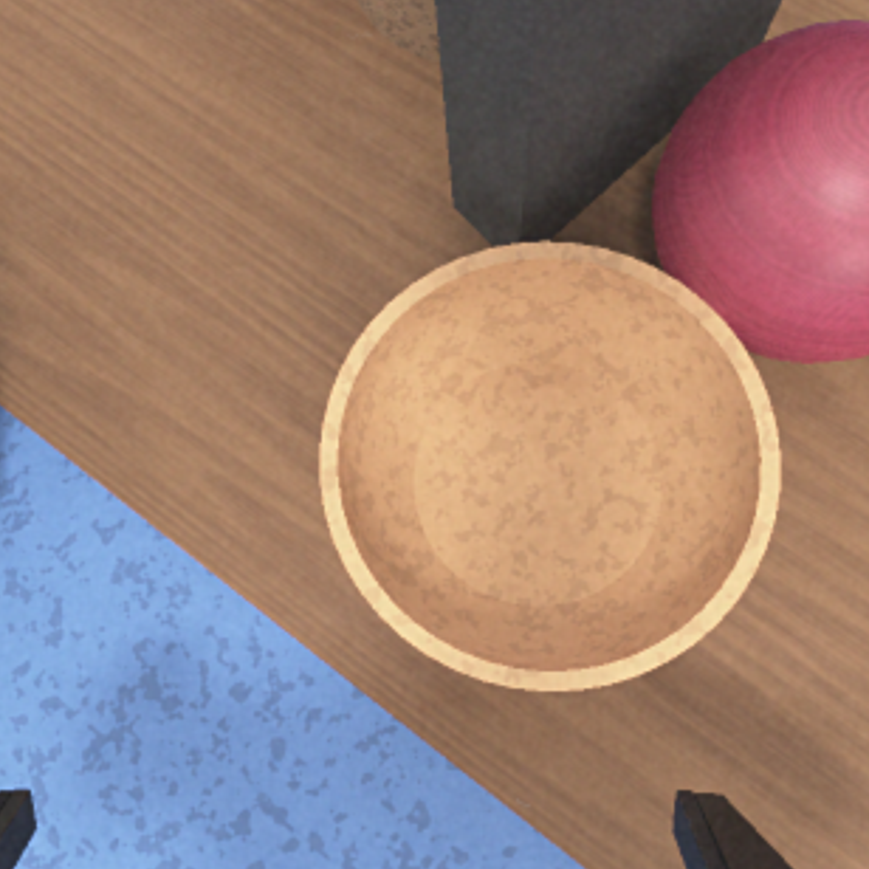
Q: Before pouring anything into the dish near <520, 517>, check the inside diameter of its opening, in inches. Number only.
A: 2.8
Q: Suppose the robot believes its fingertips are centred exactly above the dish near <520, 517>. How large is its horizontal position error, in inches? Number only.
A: 2.3
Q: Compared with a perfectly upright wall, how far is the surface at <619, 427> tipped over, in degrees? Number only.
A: 90
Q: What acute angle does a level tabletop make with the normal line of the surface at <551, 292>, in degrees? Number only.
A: 14
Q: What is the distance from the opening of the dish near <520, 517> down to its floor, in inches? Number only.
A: 1.1
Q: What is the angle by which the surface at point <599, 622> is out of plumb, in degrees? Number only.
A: 35
